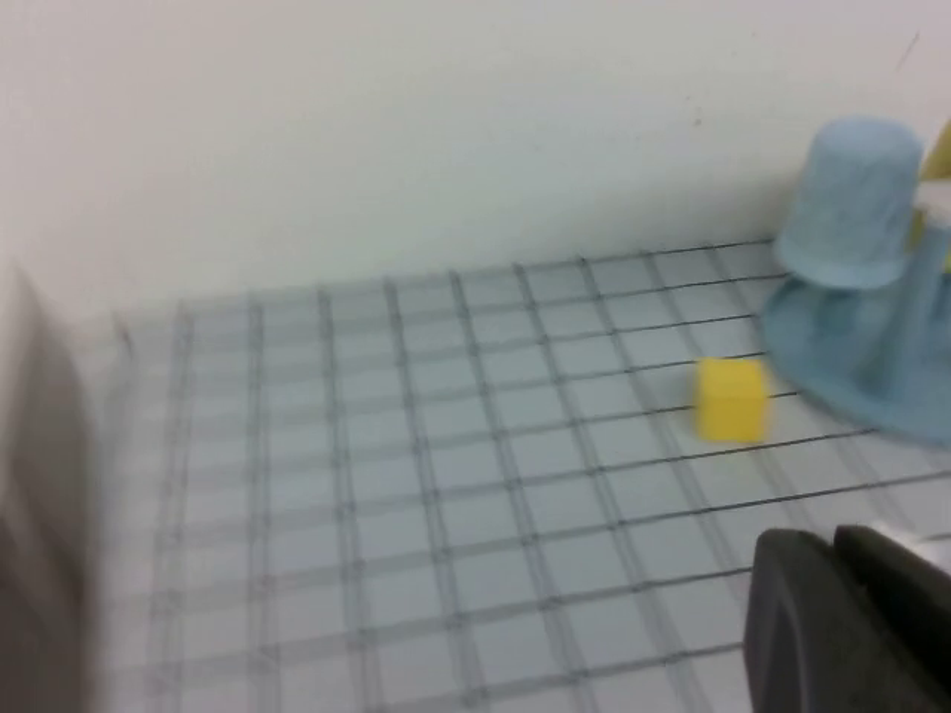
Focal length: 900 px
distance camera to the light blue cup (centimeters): 55.8
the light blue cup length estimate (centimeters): 11.0
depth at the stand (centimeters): 61.6
